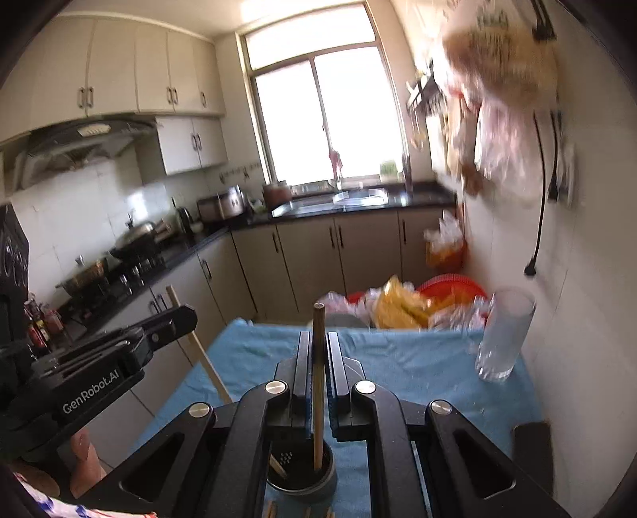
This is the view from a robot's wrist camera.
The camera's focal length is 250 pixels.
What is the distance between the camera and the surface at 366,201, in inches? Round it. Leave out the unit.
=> 55
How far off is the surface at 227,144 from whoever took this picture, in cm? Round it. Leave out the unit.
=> 184
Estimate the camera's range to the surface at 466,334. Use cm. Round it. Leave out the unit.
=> 44
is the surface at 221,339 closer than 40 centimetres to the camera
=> No
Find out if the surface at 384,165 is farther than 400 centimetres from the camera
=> No
